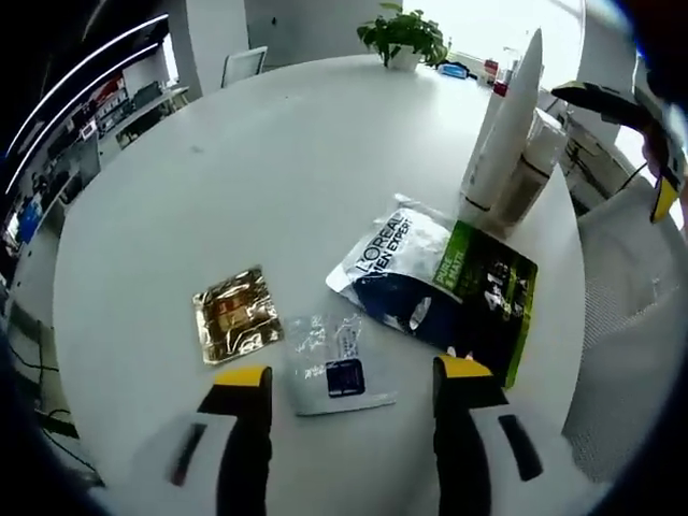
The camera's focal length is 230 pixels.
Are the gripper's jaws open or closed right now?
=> The gripper is open.
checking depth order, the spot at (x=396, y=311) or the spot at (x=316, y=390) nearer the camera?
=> It's the spot at (x=316, y=390).
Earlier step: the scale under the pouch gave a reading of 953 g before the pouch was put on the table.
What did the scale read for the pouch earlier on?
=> 953 g
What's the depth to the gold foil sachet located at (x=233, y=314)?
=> I'd estimate 5.7 in.
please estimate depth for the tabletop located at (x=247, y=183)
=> 8.9 in.
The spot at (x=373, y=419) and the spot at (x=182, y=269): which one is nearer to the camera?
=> Looks like the spot at (x=373, y=419).
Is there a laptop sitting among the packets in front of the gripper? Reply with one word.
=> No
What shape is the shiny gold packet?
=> Roughly square
